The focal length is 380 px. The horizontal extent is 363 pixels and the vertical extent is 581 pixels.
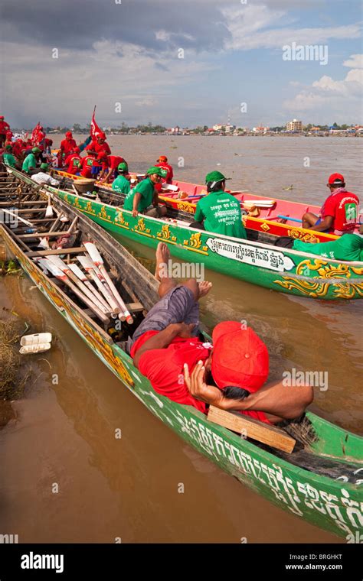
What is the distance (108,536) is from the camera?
3199 mm

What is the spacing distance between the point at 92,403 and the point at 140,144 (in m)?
66.4

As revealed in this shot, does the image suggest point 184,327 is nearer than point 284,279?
Yes

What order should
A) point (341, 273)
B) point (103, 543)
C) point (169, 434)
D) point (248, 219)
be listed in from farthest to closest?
point (248, 219) → point (341, 273) → point (169, 434) → point (103, 543)

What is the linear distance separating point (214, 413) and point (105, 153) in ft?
46.2

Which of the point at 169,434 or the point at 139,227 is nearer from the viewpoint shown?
the point at 169,434

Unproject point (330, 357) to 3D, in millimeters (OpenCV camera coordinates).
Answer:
(2174, 978, 5566)

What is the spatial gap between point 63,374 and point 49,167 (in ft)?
42.2

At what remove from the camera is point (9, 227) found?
881 centimetres

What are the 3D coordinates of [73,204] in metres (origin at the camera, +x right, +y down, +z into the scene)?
(-3.36, -2.67, 11.84)

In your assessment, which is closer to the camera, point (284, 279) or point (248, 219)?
point (284, 279)

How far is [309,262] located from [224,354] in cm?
426

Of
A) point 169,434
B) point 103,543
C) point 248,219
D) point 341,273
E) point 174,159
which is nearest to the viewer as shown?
point 103,543

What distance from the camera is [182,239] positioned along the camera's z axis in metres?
8.20

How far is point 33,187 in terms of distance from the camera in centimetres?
1120

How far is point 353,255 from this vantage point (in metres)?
6.17

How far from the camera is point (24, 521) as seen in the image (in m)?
3.27

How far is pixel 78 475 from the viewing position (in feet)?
12.1

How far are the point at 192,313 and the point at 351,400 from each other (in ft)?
7.59

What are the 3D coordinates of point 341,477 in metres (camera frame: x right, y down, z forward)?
(1.24, 1.45, 2.95)

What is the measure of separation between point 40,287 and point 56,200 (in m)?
4.04

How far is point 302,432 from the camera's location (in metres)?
3.32

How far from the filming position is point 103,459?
3.90m
